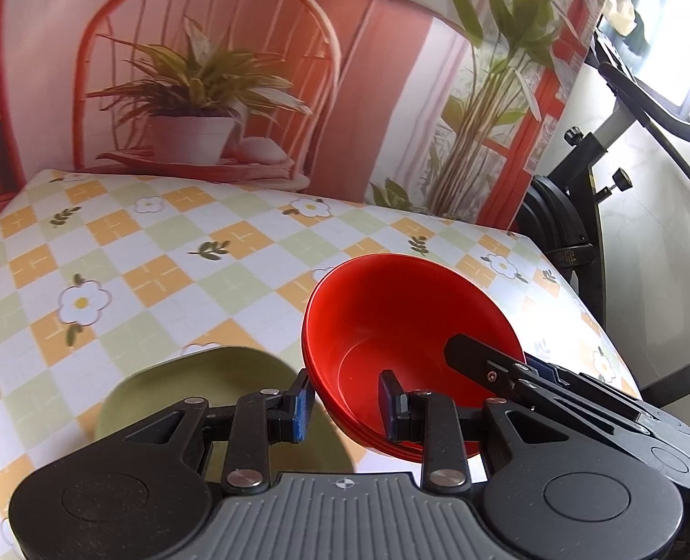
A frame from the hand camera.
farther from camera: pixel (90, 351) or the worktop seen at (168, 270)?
worktop seen at (168, 270)
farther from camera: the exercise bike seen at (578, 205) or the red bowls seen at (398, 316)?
exercise bike
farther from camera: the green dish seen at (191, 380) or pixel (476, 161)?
pixel (476, 161)
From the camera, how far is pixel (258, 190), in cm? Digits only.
48.0
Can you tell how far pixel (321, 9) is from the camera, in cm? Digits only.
37.8
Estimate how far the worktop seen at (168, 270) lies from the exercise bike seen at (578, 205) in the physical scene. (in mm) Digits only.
870
